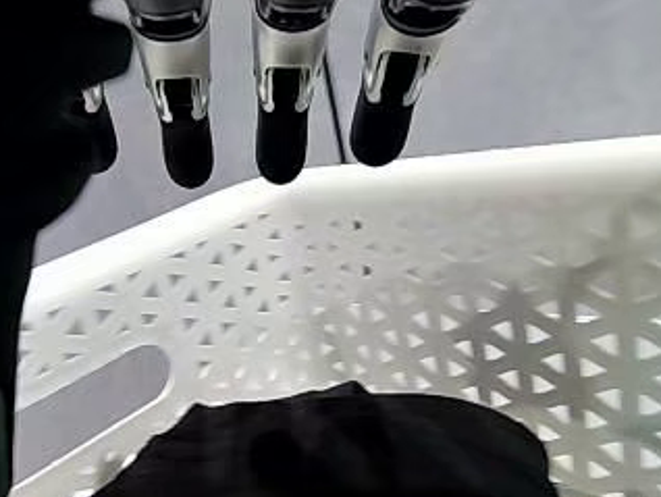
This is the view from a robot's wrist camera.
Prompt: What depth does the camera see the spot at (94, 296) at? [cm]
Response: 22.8 cm

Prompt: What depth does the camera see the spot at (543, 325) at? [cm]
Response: 22.1 cm

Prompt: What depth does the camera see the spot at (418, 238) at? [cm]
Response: 24.1 cm

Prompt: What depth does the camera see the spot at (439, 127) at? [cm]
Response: 50.6 cm

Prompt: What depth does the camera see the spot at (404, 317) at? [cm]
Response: 25.8 cm

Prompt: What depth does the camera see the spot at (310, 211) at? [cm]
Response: 26.7 cm

